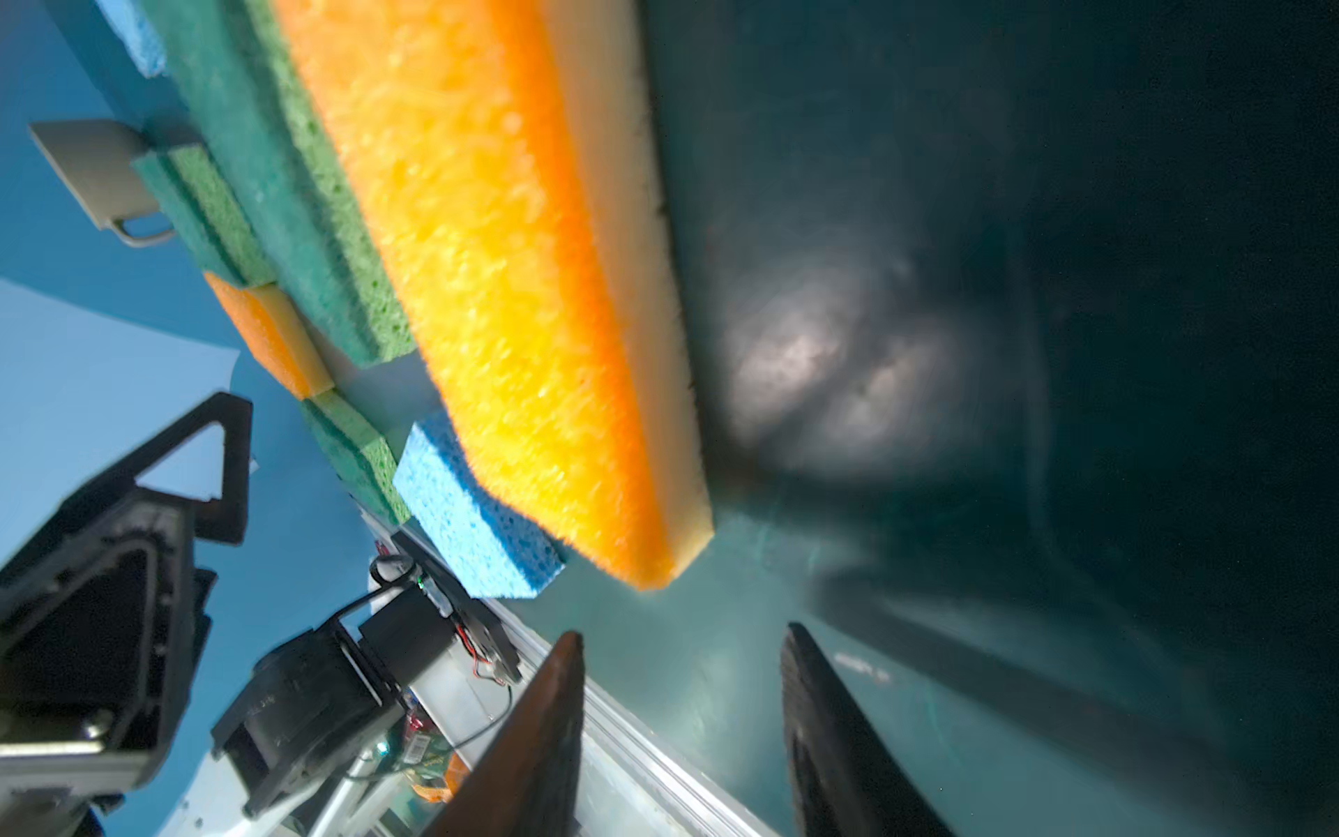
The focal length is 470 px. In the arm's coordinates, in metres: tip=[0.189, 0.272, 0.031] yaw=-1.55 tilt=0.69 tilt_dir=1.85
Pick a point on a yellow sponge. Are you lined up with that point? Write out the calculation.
Yellow sponge: at (481, 102)
Where the gripper would land if lowered vertically: (740, 573)
Gap right in the image ~ -0.033 m
Gap up in the image ~ 0.091 m
Image right, in the arm's axes = (cos(yaw), sin(yaw)) = (cos(-1.55), sin(-1.55)) = (0.021, -1.000)
Image up, in the arm's axes = (-sin(yaw), cos(yaw)) = (1.000, 0.021)
Move = gap right * image right + gap up * image up = -0.033 * (0.021, -1.000) + 0.091 * (1.000, 0.021) = (0.090, 0.035) m
Target = tip + move = (0.189, 0.272) + (0.090, 0.035) = (0.279, 0.307) m
Length of the move = sqrt(0.090**2 + 0.035**2) = 0.097 m
Lined up (within 0.02 m)? 0.097 >= 0.02, so no
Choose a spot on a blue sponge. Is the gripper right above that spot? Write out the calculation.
Blue sponge: at (495, 547)
Where the gripper would land if lowered vertically: (740, 573)
Gap right in the image ~ -0.095 m
Gap up in the image ~ -0.052 m (as if seen from straight overhead; perspective puts the point's pixel above the landing spot)
Image right, in the arm's axes = (cos(yaw), sin(yaw)) = (cos(-1.55), sin(-1.55)) = (0.021, -1.000)
Image up, in the arm's axes = (-sin(yaw), cos(yaw)) = (1.000, 0.021)
Move = gap right * image right + gap up * image up = -0.095 * (0.021, -1.000) + (-0.052) * (1.000, 0.021) = (-0.054, 0.094) m
Target = tip + move = (0.189, 0.272) + (-0.054, 0.094) = (0.135, 0.366) m
Length of the move = sqrt((-0.054)**2 + 0.094**2) = 0.108 m
Lined up (within 0.02 m)? 0.108 >= 0.02, so no
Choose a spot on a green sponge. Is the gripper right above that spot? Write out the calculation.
Green sponge: at (356, 448)
Where the gripper would land if lowered vertically: (740, 573)
Gap right in the image ~ -0.264 m
Gap up in the image ~ -0.101 m (as if seen from straight overhead; perspective puts the point's pixel above the landing spot)
Image right, in the arm's axes = (cos(yaw), sin(yaw)) = (cos(-1.55), sin(-1.55)) = (0.021, -1.000)
Image up, in the arm's axes = (-sin(yaw), cos(yaw)) = (1.000, 0.021)
Move = gap right * image right + gap up * image up = -0.264 * (0.021, -1.000) + (-0.101) * (1.000, 0.021) = (-0.107, 0.262) m
Target = tip + move = (0.189, 0.272) + (-0.107, 0.262) = (0.082, 0.534) m
Length of the move = sqrt((-0.107)**2 + 0.262**2) = 0.283 m
Lined up (within 0.02 m)? 0.283 >= 0.02, so no
